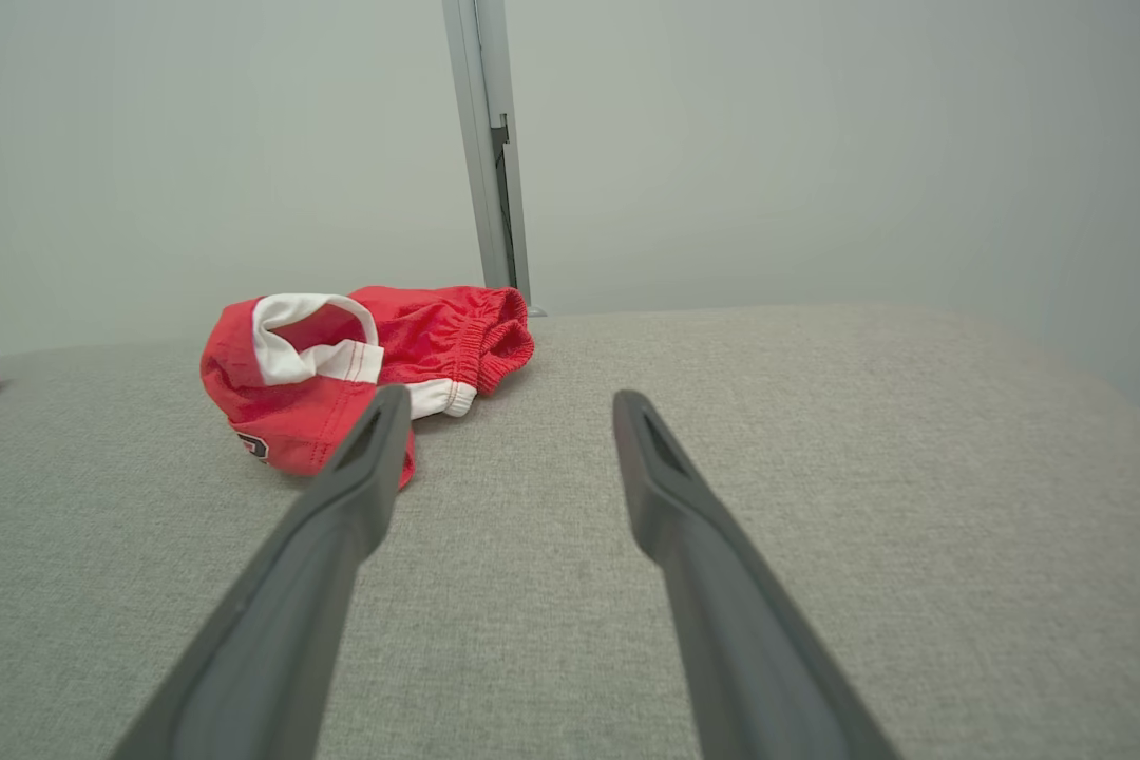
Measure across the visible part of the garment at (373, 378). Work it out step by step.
Real size ≈ 16.5 cm
Opposite edges: (207, 391), (519, 367)
Size in pixels = sqrt((519 - 207)^2 + (391 - 367)^2) = 313 px
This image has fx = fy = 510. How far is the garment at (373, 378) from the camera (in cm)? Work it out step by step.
Depth = focal length * real size / size in pixels = 510 * 16.5 / 313 = 26.9 cm
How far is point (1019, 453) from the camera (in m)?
0.24
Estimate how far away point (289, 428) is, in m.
0.24
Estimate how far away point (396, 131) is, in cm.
62.9
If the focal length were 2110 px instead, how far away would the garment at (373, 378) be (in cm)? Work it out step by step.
Depth = focal length * real size / size in pixels = 2110 * 16.5 / 313 = 111.2 cm
